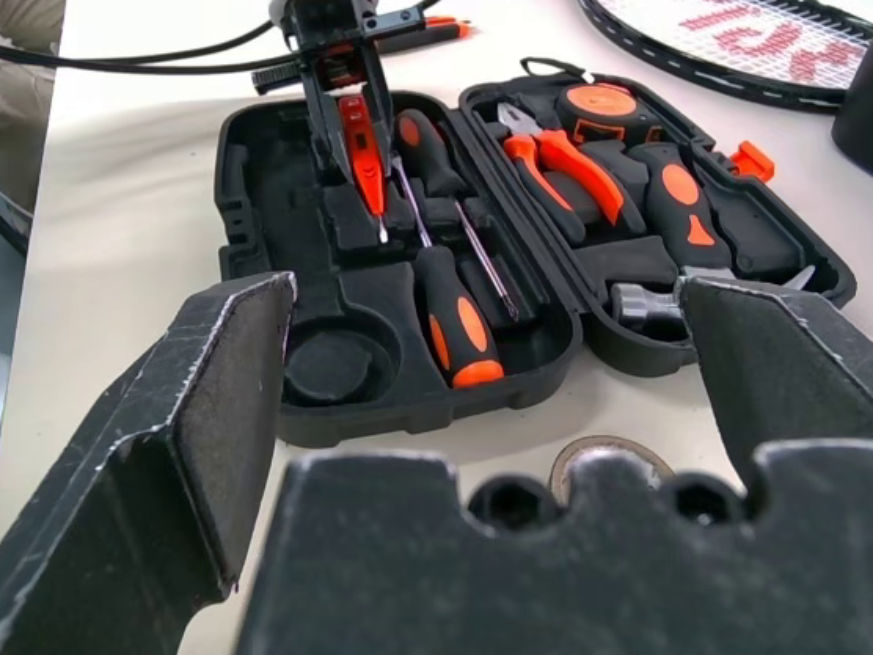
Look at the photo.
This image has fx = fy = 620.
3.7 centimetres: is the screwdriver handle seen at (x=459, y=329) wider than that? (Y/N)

N

